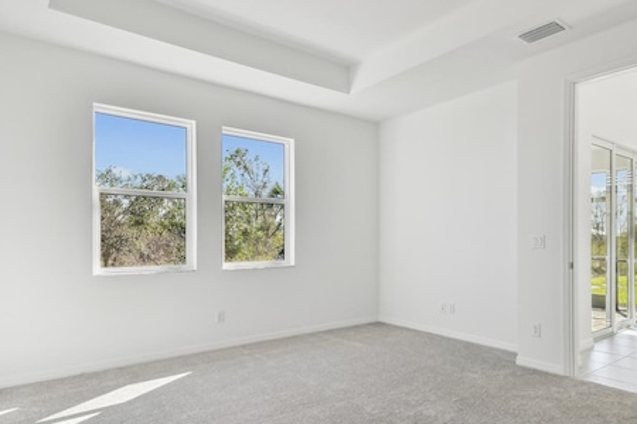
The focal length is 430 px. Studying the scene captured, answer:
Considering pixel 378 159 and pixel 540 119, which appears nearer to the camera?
pixel 540 119

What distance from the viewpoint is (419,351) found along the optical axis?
4271 mm

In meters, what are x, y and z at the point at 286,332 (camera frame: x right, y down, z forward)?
(-0.36, 1.43, 5.05)

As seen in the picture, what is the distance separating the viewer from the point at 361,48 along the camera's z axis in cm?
438

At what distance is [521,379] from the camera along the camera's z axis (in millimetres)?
3301

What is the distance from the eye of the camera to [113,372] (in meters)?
3.82

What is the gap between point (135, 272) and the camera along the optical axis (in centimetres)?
420

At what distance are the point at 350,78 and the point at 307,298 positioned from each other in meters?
2.64

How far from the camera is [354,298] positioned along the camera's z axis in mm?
5717

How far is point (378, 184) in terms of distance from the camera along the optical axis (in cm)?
607

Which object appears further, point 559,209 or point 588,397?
point 559,209

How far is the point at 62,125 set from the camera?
12.8 ft

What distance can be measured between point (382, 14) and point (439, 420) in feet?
10.4

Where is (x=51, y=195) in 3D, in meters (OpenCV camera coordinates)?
(-2.21, -0.13, 3.82)

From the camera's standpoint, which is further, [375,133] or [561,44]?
[375,133]

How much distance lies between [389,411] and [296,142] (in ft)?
11.3

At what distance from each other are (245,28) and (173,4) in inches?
25.0

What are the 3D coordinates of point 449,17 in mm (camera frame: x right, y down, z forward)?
(1121, -1643, 3655)

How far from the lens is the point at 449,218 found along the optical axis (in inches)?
198

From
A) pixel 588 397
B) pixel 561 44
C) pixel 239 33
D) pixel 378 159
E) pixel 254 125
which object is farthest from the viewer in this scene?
pixel 378 159

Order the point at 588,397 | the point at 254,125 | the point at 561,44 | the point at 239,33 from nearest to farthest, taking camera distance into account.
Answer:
the point at 588,397
the point at 561,44
the point at 239,33
the point at 254,125

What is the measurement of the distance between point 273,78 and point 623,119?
416 centimetres

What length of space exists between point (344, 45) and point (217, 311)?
3010 mm
